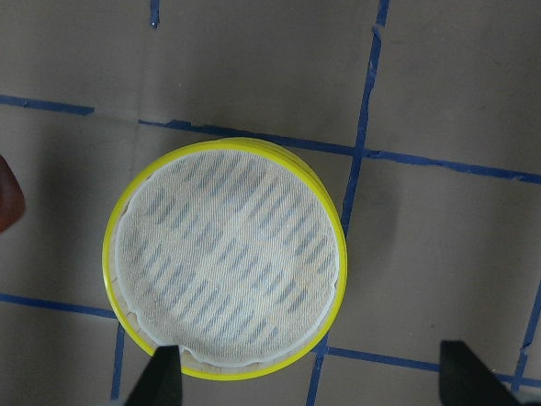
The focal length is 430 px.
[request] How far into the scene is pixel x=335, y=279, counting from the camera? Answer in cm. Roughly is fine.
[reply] 39
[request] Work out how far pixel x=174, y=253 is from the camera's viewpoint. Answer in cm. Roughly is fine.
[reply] 42
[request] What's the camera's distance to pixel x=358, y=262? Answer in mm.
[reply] 494
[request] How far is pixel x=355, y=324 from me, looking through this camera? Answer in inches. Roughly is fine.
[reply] 20
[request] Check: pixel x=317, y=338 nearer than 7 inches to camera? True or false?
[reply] false
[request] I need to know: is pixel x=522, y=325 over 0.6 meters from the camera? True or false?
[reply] false
